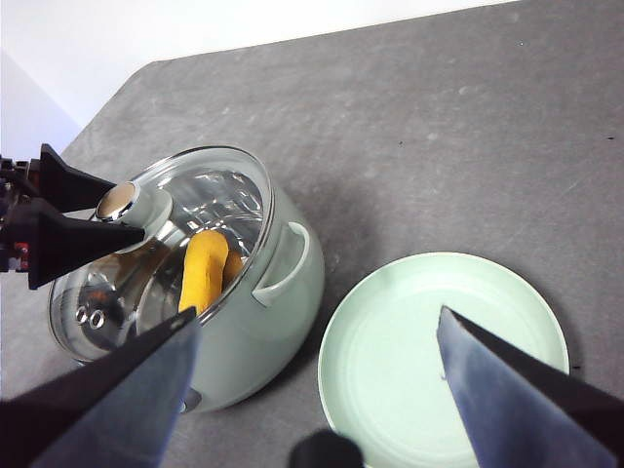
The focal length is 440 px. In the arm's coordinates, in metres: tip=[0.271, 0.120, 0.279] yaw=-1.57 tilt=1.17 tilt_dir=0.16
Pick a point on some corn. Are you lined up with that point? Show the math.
Corn: at (206, 268)
Where the gripper would land if lowered vertically: below the picture
Offset right in the picture ~ -0.186 m
Offset up in the picture ~ 0.208 m
Picture right, in the arm's axes = (cos(yaw), sin(yaw)) = (cos(-1.57), sin(-1.57)) = (0.001, -1.000)
Picture up, in the arm's axes = (-sin(yaw), cos(yaw)) = (1.000, 0.001)
Move = offset right * picture right + offset up * picture up = -0.186 * (0.001, -1.000) + 0.208 * (1.000, 0.001) = (0.208, 0.186) m
Goal = tip + move = (0.271, 0.120) + (0.208, 0.186) = (0.479, 0.306) m
Distance to move = sqrt(0.208**2 + 0.186**2) = 0.279 m
Lined up (within 0.02 m)? 0.279 >= 0.02, so no
